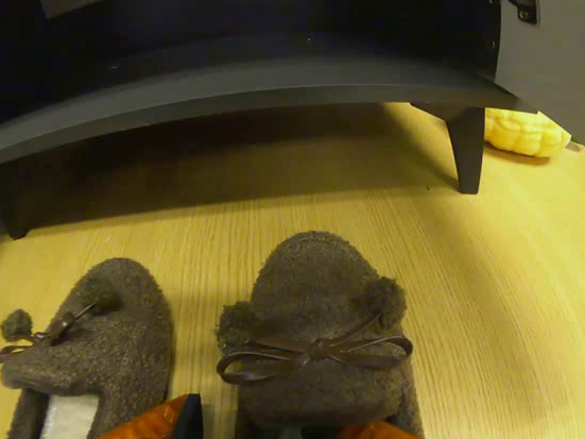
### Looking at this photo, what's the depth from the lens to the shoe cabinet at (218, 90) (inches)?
approximately 8.0 inches

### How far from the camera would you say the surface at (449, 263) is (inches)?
approximately 9.6 inches

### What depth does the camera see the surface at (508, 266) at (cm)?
approximately 23.9 centimeters

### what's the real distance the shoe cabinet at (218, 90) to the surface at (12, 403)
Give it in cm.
approximately 29.2 centimeters

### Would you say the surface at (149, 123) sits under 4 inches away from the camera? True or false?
false

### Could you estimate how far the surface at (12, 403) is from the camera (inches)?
approximately 5.7 inches

